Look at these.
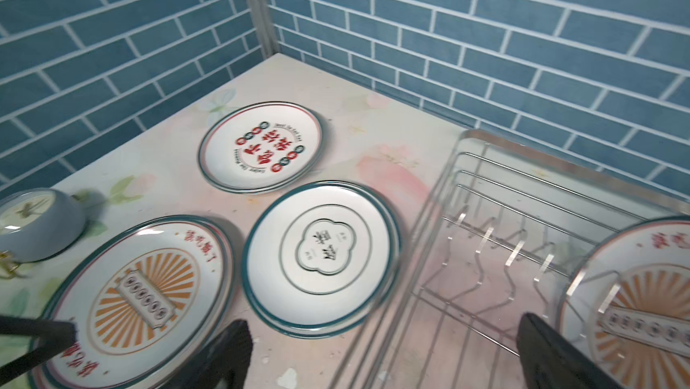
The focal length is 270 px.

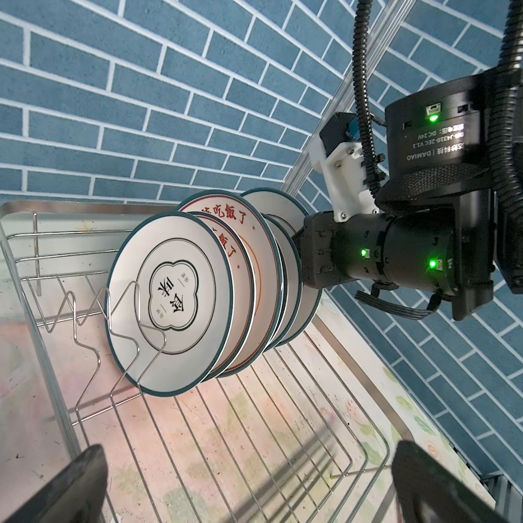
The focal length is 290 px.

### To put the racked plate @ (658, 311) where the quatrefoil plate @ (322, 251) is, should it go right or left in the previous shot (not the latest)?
Left.

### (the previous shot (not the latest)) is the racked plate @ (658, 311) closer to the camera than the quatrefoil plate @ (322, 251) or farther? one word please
Closer.

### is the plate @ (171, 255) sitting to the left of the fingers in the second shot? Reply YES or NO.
YES.

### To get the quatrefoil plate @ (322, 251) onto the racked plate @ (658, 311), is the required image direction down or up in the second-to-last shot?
Down.

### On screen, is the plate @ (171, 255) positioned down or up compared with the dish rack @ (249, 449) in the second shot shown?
Up.

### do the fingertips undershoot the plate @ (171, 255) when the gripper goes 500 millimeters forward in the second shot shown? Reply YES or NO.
NO.

